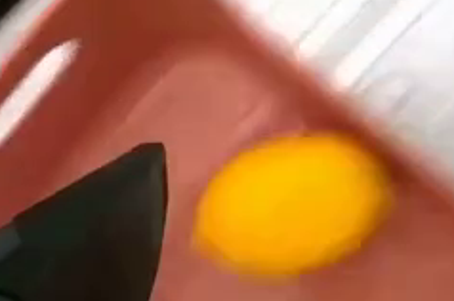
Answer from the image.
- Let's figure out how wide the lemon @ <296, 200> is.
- Somewhere near 1.7 inches.
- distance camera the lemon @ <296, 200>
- Maybe 7.8 inches.
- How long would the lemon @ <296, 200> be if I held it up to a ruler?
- My estimate is 2.6 inches.
